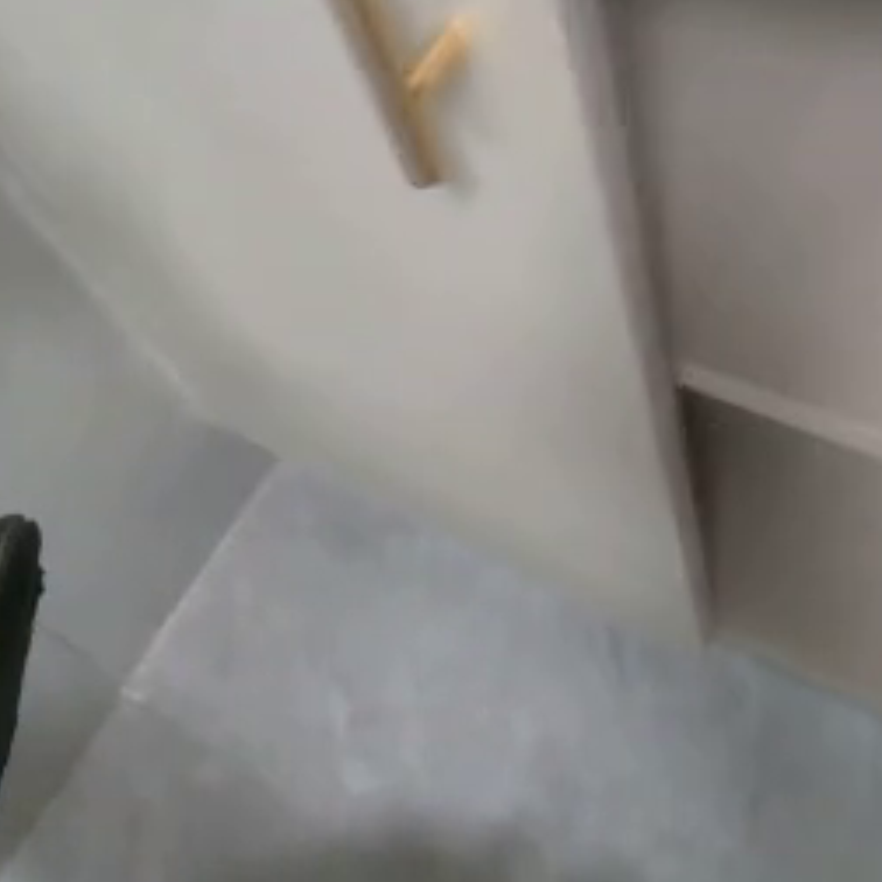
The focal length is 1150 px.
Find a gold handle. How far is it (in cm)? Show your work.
Position in the image: (407, 78)
Opposite edges: (368, 76), (465, 35)
Size in the image = sqrt((465 - 368)^2 + (76 - 35)^2) = 105 px
True size ≈ 2.6 cm
Distance = focal length * true size / size in the image = 1150 * 2.6 / 105 = 28.5 cm
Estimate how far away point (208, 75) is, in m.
0.37
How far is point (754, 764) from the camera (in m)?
0.81
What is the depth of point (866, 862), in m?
0.76
